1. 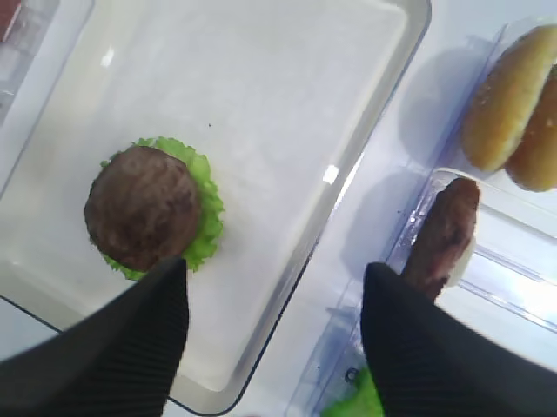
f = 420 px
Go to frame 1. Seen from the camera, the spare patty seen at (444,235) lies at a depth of 25 centimeters.
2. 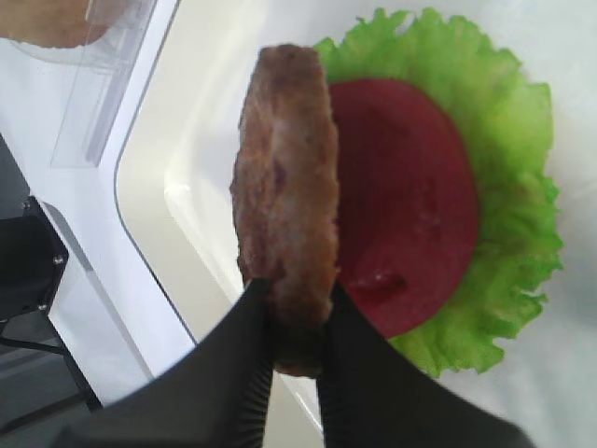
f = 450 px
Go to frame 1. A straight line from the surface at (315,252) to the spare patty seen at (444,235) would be 12 centimeters long.
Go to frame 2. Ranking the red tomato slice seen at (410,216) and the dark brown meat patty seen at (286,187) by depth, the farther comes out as the red tomato slice.
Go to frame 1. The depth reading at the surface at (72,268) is 37 centimeters.
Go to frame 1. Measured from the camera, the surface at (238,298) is 35 centimeters away.
